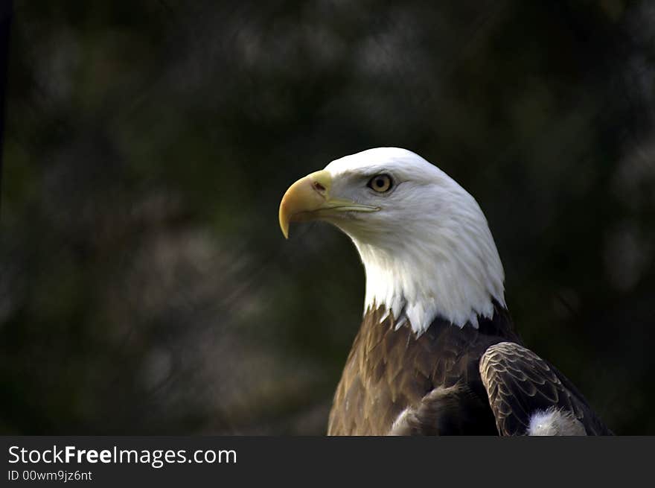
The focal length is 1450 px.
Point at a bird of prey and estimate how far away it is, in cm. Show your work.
Pixel: (431, 311)
Edges: (344, 159), (502, 433)
Size in pixels = √((502 − 344)² + (433 − 159)²) = 316 px
Real size ≈ 24.0 cm
Depth = focal length × real size / size in pixels = 1450 × 24.0 / 316 = 110.1 cm
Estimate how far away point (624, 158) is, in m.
1.441
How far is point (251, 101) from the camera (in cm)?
145.1
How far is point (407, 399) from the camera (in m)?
1.055
